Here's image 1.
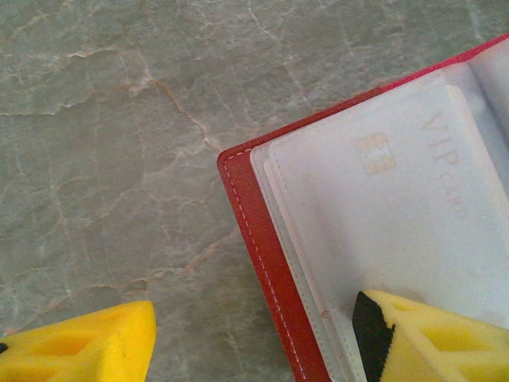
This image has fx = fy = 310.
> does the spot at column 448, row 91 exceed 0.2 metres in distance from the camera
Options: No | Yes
No
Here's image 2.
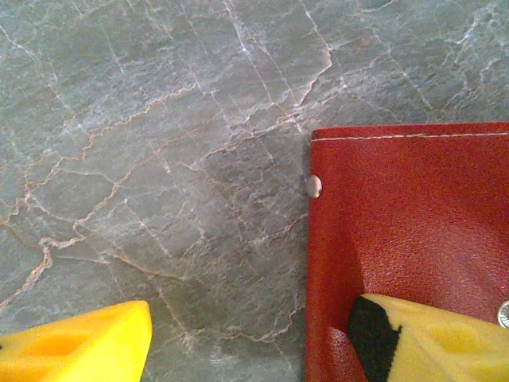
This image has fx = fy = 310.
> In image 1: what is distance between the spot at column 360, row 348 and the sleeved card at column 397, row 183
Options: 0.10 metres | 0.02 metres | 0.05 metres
0.05 metres
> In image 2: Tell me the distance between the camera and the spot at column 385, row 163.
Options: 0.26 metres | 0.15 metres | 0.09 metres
0.09 metres
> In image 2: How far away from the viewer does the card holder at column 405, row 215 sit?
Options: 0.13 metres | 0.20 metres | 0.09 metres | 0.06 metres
0.09 metres
